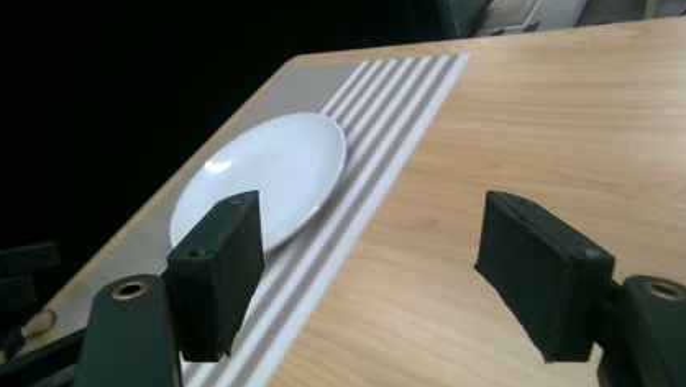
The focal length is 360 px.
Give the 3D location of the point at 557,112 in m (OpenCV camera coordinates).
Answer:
(0.168, -0.064, 0.280)

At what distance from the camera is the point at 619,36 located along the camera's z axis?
0.307 metres

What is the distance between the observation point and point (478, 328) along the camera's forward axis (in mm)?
199

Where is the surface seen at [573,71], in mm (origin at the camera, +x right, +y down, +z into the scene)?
(196, -104, 302)

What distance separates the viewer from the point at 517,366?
0.179 meters

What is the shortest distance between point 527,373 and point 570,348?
5.20 inches

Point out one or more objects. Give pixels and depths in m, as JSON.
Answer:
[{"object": "plate", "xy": [265, 176], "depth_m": 0.386}]

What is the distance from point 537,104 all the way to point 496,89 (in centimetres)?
4.5

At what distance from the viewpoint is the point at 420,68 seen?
405 millimetres

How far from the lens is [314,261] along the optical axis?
281mm

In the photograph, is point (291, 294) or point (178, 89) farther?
point (178, 89)

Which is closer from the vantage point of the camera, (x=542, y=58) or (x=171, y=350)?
(x=171, y=350)

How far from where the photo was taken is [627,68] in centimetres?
28.0

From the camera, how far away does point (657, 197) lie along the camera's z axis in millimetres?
205

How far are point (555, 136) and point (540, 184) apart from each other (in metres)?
0.048

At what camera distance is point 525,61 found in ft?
1.108

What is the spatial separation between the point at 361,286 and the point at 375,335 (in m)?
0.037

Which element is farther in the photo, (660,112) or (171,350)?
(660,112)
